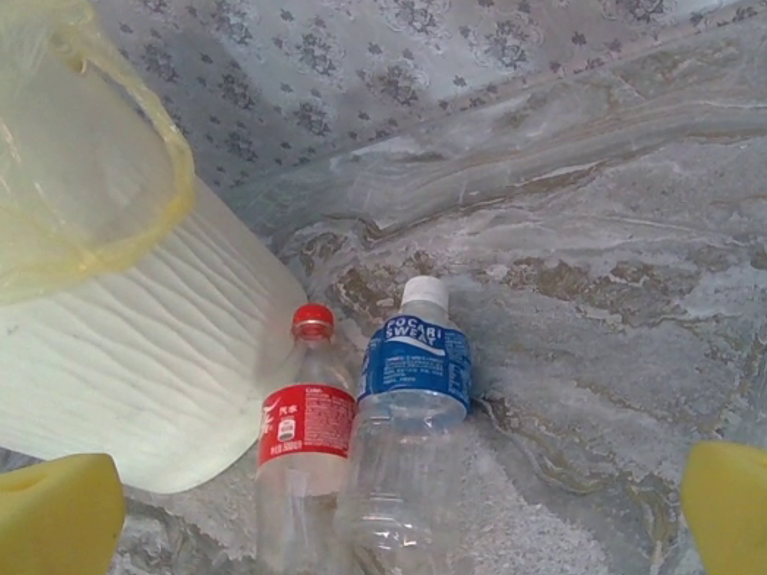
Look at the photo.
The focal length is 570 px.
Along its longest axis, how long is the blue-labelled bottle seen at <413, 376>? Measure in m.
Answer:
0.17 meters
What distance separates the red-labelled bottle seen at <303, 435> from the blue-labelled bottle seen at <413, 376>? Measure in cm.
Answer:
8 centimeters
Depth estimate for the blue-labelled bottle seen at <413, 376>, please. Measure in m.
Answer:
0.31 meters
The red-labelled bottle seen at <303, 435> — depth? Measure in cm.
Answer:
33 centimeters
